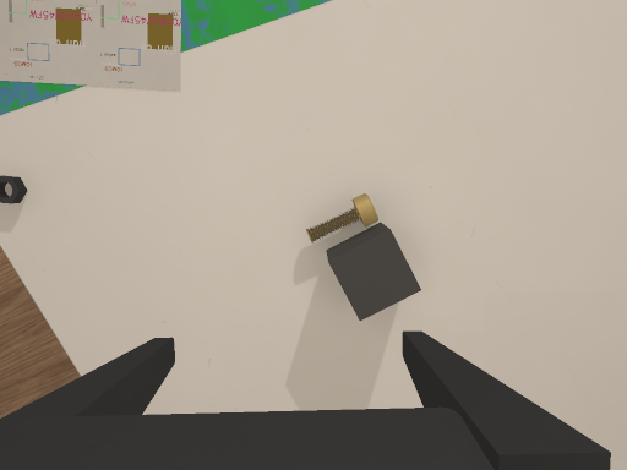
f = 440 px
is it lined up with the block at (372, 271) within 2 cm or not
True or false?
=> False
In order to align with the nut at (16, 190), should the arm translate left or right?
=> left
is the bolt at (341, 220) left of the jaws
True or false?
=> False
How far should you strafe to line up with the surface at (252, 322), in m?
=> left: 0.04
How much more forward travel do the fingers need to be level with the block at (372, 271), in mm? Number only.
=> 158
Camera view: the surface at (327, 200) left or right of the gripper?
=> right
